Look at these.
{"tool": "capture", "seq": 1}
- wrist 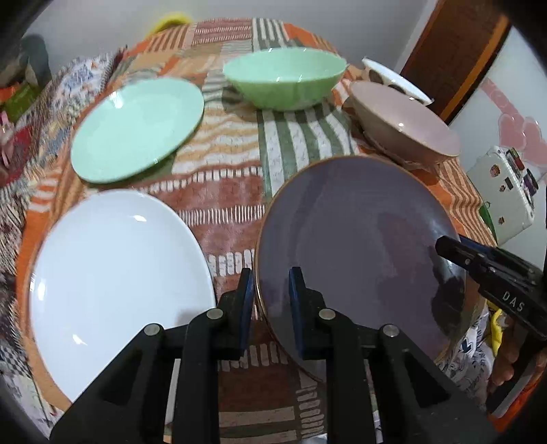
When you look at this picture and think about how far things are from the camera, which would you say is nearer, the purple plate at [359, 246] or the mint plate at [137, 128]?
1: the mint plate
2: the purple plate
2
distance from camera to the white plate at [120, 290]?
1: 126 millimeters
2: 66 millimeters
1
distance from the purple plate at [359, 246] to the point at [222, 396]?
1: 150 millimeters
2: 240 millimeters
1
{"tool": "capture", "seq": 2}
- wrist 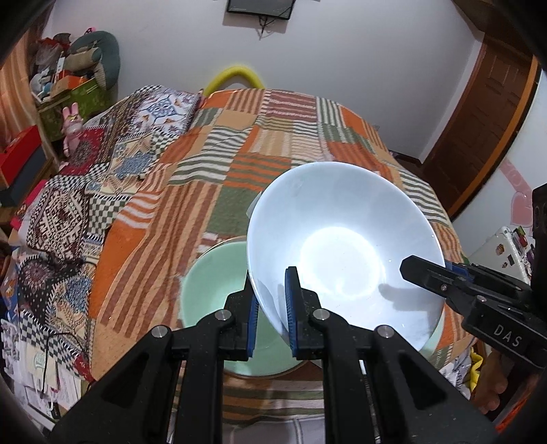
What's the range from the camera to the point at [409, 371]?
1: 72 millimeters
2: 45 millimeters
2
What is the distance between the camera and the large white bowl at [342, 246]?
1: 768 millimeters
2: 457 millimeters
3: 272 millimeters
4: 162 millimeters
4
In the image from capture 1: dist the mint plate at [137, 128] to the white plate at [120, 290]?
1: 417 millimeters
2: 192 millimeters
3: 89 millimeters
2
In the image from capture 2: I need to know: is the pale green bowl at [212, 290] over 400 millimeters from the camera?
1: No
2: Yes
1
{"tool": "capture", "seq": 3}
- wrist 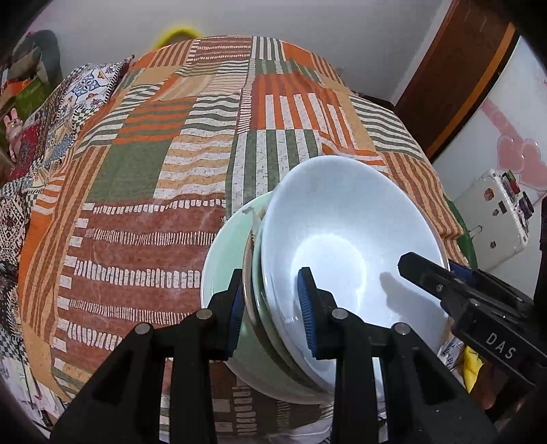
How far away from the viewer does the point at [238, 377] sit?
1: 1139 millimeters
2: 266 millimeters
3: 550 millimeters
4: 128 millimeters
4
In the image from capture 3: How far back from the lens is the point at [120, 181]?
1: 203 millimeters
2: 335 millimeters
1
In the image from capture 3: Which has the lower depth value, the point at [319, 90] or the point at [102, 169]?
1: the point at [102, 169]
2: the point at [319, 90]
1
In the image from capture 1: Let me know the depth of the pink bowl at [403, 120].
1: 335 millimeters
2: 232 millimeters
2
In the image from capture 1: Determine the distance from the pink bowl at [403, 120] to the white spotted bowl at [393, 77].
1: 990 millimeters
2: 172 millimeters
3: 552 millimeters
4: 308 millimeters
2
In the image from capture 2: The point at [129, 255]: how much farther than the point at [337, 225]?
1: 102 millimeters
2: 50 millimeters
1
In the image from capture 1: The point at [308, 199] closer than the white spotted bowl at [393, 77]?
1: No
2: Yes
2
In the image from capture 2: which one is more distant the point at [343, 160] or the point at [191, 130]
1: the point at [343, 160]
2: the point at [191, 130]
2
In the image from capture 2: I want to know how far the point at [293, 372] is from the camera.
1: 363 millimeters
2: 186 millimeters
2
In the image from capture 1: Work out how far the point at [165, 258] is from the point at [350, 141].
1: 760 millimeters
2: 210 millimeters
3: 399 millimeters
2
